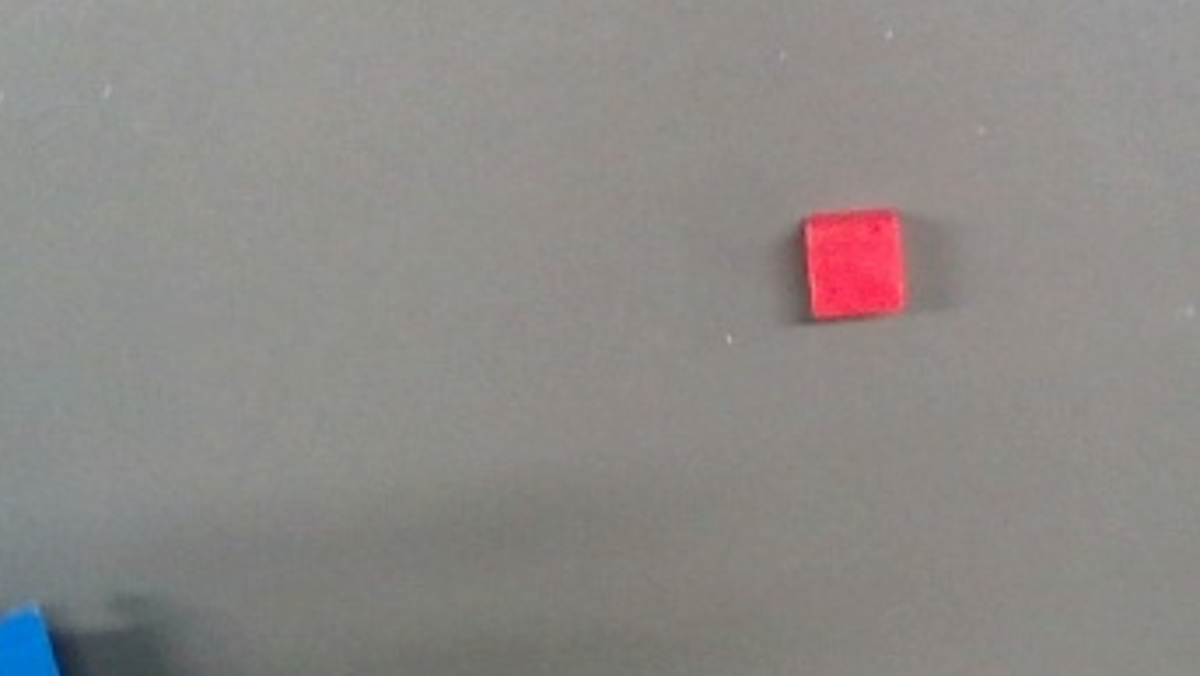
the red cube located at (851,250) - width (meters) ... 0.036
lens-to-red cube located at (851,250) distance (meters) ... 0.538
